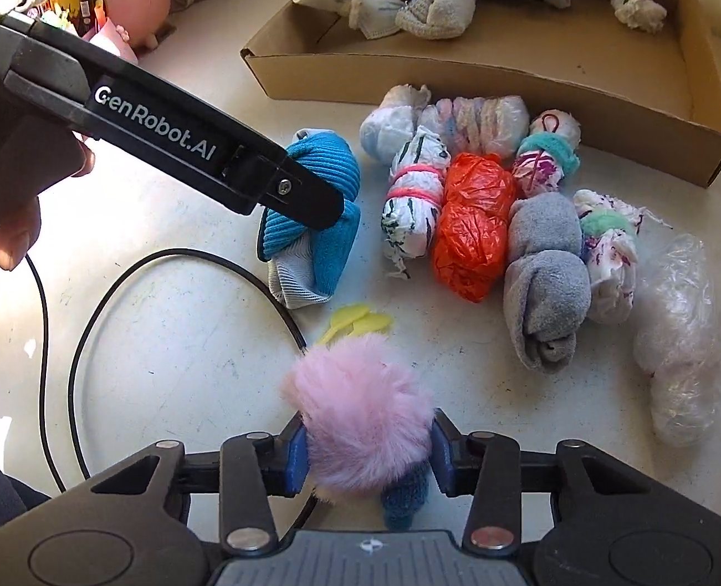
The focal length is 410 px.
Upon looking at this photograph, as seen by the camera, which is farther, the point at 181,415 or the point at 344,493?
the point at 181,415

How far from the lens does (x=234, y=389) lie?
18.5 cm

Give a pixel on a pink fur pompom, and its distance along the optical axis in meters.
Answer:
(362, 411), 0.120 meters

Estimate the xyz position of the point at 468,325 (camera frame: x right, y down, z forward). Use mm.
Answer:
(46, 13, 172)

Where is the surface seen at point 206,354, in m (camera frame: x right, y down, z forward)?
(-0.078, 0.030, 0.197)

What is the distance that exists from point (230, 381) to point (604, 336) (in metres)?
0.17

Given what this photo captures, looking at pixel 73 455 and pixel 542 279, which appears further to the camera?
pixel 73 455

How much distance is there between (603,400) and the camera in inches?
5.68

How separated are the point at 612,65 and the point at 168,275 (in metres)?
0.32

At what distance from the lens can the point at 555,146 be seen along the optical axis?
0.17m

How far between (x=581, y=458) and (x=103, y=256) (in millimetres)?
297

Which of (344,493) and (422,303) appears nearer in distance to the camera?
(344,493)

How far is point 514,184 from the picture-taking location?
6.60 inches

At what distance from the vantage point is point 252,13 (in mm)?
352

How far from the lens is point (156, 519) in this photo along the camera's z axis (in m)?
0.06

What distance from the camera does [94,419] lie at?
199 mm

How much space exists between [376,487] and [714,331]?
141 mm

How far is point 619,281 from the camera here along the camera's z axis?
131 mm
